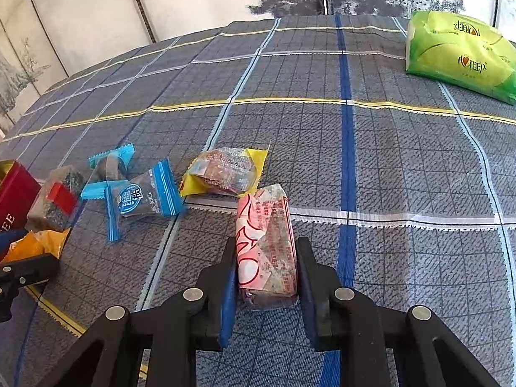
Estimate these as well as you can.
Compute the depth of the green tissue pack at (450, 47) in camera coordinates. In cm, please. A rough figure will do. about 17 centimetres
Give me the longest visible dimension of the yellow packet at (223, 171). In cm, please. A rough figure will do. about 5 centimetres
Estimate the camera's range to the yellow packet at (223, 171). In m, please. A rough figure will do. about 0.15 metres
